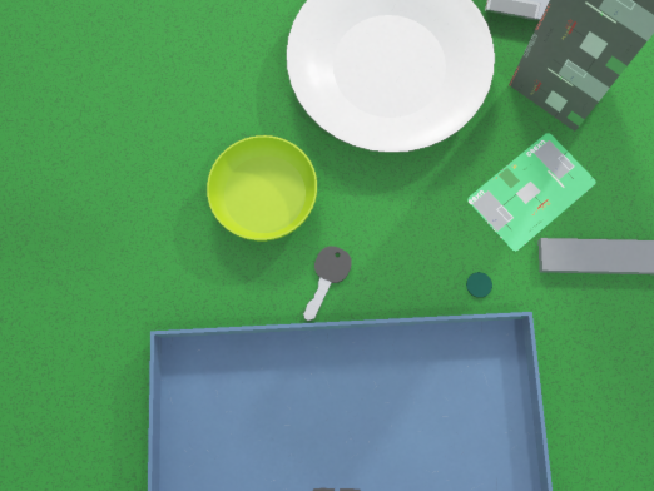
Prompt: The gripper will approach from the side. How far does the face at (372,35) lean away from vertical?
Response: 90°

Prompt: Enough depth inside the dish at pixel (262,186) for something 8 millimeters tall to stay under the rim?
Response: yes

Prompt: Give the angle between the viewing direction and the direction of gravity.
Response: 14°

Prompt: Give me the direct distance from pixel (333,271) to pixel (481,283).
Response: 109 millimeters

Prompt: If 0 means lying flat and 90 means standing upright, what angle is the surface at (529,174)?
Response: 0°

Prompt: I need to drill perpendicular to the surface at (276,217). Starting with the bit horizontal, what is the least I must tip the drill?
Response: 90°

